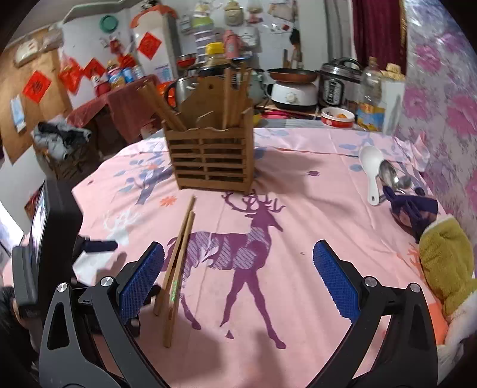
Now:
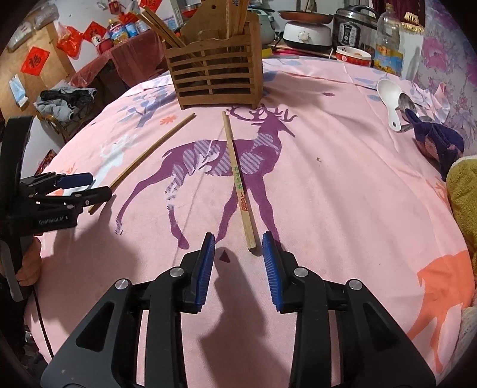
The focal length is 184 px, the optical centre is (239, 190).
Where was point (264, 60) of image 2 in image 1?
[254, 131]
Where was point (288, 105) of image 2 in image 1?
[277, 191]
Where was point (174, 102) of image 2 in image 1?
[172, 179]
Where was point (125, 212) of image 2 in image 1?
hidden
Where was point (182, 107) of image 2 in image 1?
[180, 188]
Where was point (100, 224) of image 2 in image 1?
hidden
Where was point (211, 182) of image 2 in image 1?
[214, 275]
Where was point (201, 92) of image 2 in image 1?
[198, 177]
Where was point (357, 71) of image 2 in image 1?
[340, 137]
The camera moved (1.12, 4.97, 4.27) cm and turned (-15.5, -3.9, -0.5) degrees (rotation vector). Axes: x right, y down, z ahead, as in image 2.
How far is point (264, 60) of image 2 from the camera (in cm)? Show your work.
Same point in image 1: (254, 131)
Lens distortion: too large to triangulate
Depth ≈ 42.5 cm
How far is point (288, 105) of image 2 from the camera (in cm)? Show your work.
Same point in image 1: (277, 191)
Lens distortion: too large to triangulate
Depth ≈ 24.4 cm
